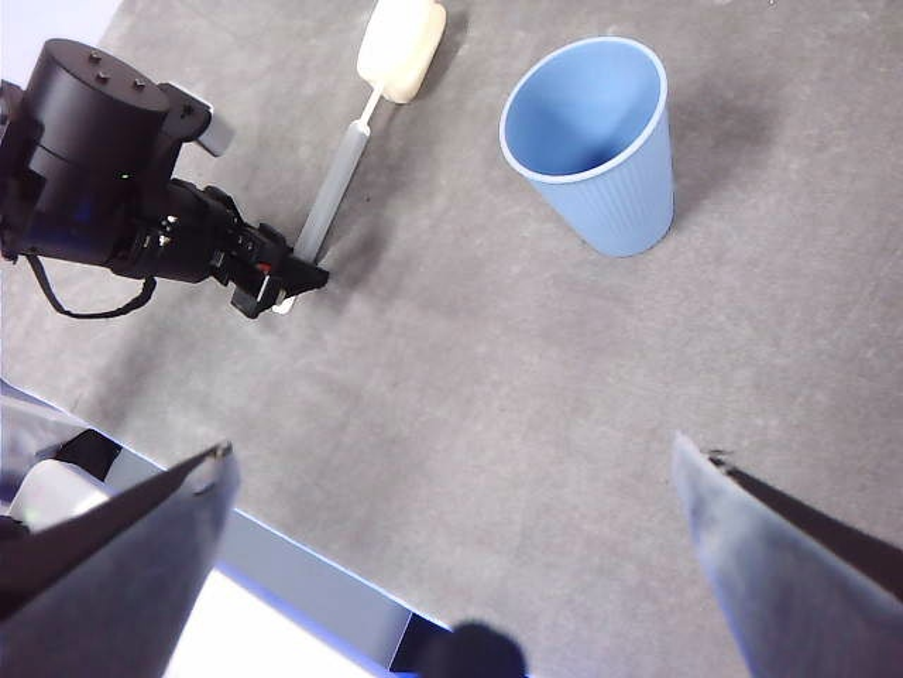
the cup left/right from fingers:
0.071 metres right
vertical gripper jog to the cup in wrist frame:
0.057 metres up
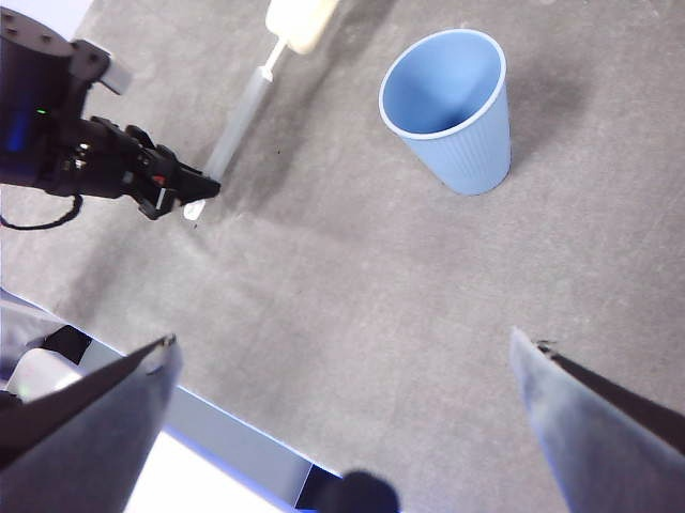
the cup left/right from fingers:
0.071 metres right
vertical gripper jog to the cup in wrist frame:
0.057 metres up
